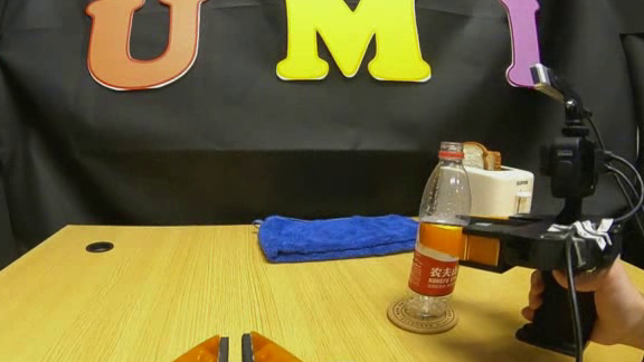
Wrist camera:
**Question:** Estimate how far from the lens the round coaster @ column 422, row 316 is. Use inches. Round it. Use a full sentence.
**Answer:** From where the picture was taken, the round coaster @ column 422, row 316 is about 15 in away.

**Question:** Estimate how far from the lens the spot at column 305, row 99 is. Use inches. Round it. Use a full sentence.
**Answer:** From where the picture was taken, the spot at column 305, row 99 is about 30 in away.

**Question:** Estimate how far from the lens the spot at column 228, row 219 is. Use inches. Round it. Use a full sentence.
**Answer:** From where the picture was taken, the spot at column 228, row 219 is about 30 in away.

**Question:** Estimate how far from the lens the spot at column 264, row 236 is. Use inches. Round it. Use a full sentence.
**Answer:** From where the picture was taken, the spot at column 264, row 236 is about 24 in away.

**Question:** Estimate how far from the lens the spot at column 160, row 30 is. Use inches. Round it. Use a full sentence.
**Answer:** From where the picture was taken, the spot at column 160, row 30 is about 27 in away.

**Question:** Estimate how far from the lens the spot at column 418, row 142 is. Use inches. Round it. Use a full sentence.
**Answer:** From where the picture was taken, the spot at column 418, row 142 is about 31 in away.

